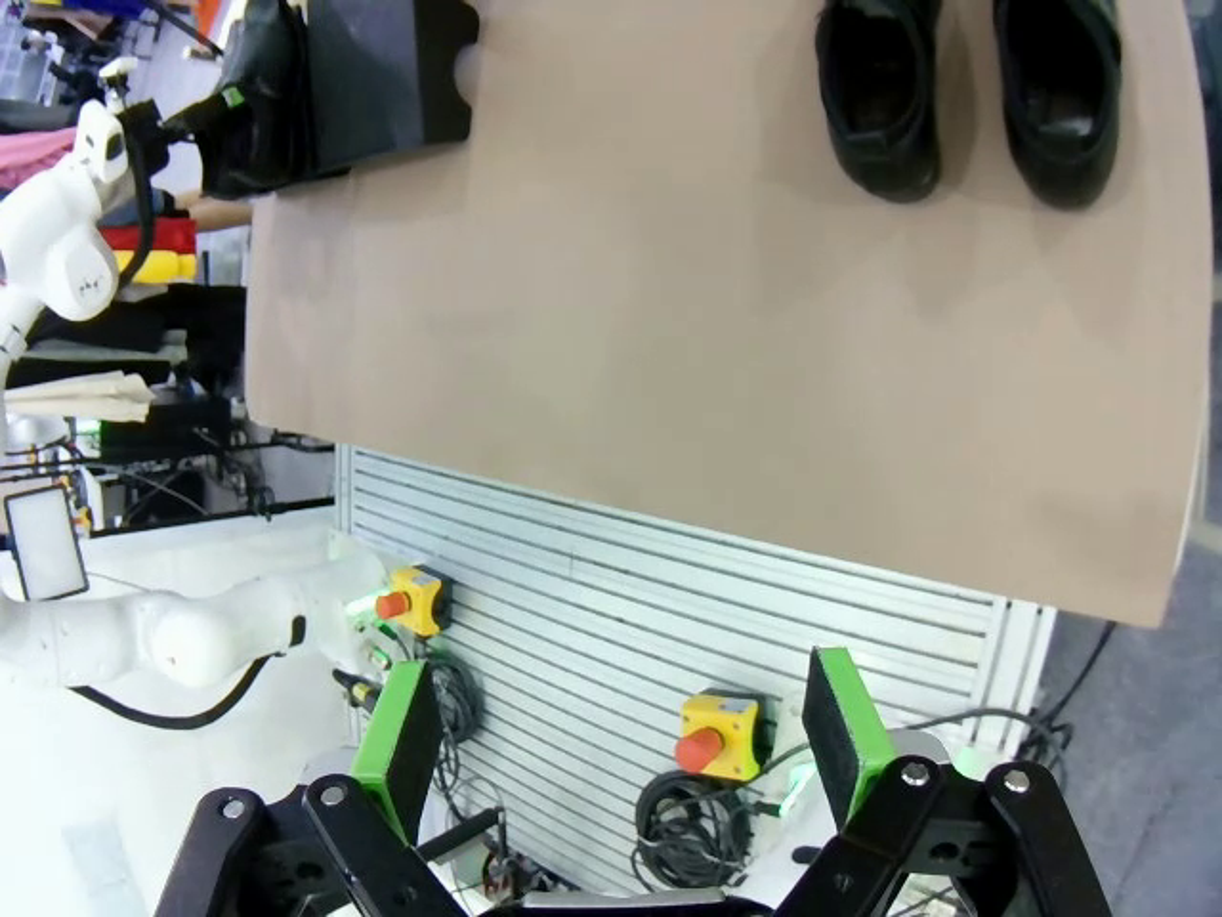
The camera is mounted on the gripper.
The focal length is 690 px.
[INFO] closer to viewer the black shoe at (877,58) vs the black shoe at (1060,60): The black shoe at (1060,60)
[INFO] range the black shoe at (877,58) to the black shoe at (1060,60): 13.0 cm
